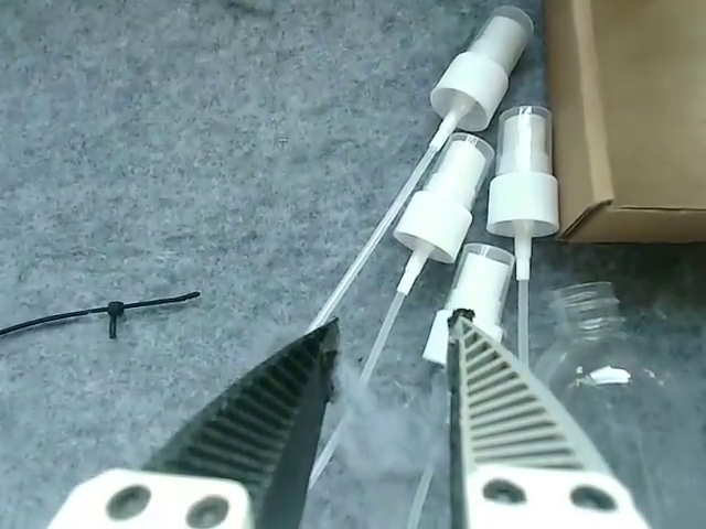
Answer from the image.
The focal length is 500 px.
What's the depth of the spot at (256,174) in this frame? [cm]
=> 20 centimetres
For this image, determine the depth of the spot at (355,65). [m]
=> 0.20 metres
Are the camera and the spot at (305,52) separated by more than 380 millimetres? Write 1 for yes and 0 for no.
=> 0
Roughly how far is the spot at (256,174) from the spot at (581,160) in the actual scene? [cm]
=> 12 centimetres
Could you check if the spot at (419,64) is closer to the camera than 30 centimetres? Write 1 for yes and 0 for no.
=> 1
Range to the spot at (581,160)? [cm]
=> 14 centimetres
